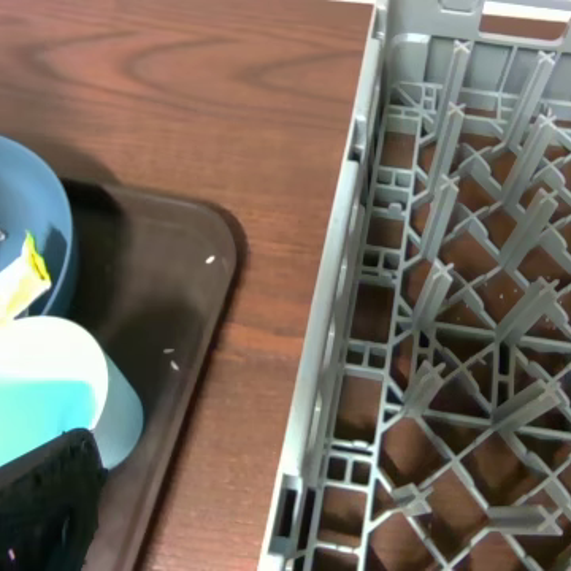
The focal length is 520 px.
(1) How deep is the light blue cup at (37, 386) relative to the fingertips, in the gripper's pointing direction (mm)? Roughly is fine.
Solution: 149 mm
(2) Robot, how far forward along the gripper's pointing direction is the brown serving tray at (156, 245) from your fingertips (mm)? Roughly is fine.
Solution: 269 mm
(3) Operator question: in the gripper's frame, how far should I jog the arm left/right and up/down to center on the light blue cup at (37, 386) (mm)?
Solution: 163 mm to the left; 90 mm down
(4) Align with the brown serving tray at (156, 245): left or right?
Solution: Left
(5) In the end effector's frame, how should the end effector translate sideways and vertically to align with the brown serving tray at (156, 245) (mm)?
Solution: 135 mm to the left; 55 mm down
